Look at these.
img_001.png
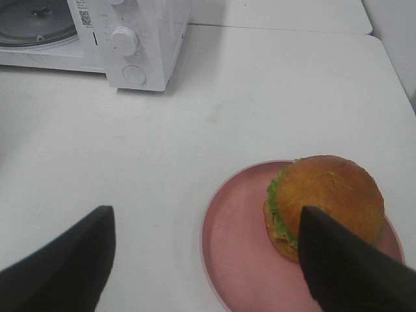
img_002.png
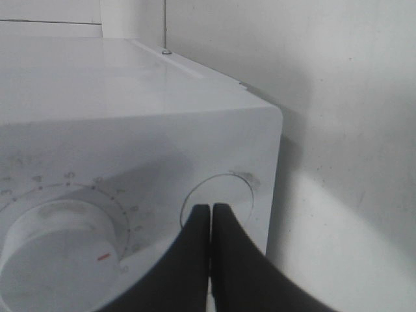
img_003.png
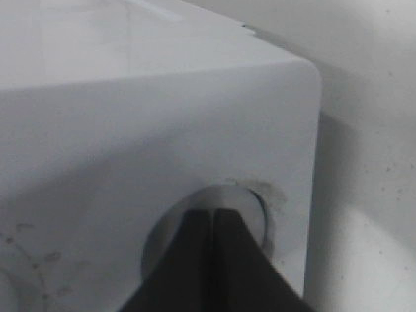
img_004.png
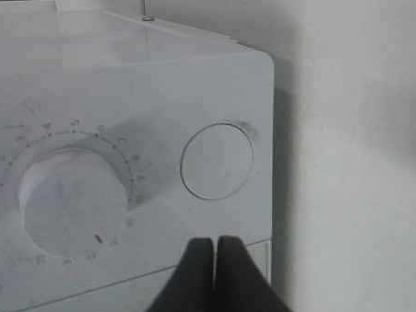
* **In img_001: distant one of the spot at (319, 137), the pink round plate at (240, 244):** the spot at (319, 137)
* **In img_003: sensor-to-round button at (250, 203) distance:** 0.120 m
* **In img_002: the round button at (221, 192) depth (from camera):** 0.139 m
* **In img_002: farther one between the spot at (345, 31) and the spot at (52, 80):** the spot at (52, 80)
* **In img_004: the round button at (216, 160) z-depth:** 0.201 m
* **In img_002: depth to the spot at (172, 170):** 0.126 m
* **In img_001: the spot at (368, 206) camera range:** 0.280 m
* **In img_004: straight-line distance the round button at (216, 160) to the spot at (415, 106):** 0.083 m
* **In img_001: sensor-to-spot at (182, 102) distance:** 0.531 m
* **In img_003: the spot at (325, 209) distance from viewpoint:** 0.153 m
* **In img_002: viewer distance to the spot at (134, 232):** 0.129 m
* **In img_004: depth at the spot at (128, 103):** 0.177 m
